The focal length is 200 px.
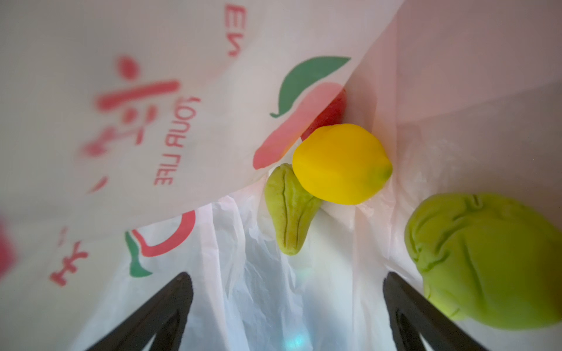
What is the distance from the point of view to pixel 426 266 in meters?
0.113

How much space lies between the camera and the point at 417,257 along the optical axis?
11.9 cm

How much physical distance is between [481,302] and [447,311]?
0.038m

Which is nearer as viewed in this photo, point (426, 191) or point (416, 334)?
point (416, 334)

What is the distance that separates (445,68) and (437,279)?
126 mm

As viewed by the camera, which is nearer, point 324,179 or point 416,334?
point 416,334

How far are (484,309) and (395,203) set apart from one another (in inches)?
3.23

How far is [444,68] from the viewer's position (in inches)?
5.24

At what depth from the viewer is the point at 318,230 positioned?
23.9 cm

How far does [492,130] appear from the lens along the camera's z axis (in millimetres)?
119

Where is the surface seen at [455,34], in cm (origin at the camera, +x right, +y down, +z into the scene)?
(11.0, -8.3, 12.8)

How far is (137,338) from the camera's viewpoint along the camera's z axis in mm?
63

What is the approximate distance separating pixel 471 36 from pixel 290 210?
0.589 ft

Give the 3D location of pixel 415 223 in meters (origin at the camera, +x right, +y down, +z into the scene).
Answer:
(0.083, 0.031, 0.125)

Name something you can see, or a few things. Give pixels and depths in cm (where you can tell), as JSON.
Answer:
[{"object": "plastic bag", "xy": [145, 76]}, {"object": "big green pear", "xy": [486, 261], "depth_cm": 9.2}, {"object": "smaller pear", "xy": [289, 209], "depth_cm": 20.3}, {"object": "lemon", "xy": [340, 164], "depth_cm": 14.4}, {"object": "red fruit", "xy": [331, 112]}]

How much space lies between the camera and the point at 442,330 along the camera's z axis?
0.207 ft

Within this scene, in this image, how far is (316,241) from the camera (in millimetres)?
245

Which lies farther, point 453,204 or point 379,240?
point 379,240
